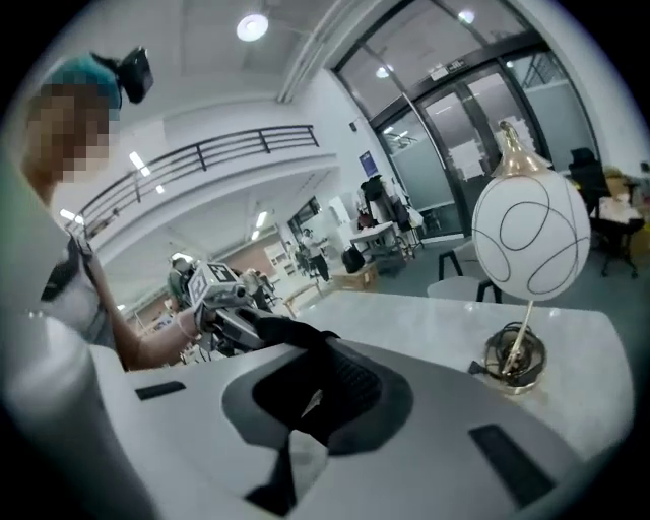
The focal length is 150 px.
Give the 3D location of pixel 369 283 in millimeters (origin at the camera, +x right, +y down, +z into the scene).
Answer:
(705, 311, 2335)

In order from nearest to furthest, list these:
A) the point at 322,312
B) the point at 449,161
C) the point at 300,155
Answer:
the point at 322,312 → the point at 449,161 → the point at 300,155

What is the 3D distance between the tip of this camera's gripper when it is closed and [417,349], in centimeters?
38.5

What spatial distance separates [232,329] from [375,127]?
3.67 m

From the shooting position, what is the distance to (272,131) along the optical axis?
2.65 metres

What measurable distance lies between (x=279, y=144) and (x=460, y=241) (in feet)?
13.10

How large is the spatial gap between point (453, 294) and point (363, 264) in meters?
1.74

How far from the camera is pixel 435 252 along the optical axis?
2.27m

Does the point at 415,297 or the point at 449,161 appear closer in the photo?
the point at 415,297

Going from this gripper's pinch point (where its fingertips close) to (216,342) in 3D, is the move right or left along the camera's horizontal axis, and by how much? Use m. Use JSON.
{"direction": "left", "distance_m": 0.183}

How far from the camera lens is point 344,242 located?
3697mm

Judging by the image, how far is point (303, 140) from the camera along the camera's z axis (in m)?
3.00

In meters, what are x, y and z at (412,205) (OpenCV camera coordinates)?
(1.791, -1.180, 2.737)

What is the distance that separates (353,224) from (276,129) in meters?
2.80

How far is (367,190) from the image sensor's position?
8.586 ft

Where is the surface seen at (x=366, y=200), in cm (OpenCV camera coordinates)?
(79.8, -120.7, 273.6)

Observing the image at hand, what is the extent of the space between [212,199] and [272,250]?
2.88m

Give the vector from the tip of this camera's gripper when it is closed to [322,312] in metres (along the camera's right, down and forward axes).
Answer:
(-0.001, 0.199, 0.675)

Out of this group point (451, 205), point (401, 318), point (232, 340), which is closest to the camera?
point (232, 340)

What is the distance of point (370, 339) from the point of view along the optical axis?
459 millimetres

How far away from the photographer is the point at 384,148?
2.50m

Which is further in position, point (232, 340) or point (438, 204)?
point (438, 204)

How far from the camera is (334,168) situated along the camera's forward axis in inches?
129.11

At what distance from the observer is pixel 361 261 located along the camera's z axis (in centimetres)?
247.5

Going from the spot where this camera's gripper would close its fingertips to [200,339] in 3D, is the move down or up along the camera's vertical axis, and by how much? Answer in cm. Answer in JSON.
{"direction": "down", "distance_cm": 9.4}

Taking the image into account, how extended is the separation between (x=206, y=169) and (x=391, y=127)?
3.45 metres

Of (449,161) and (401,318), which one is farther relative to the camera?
(449,161)
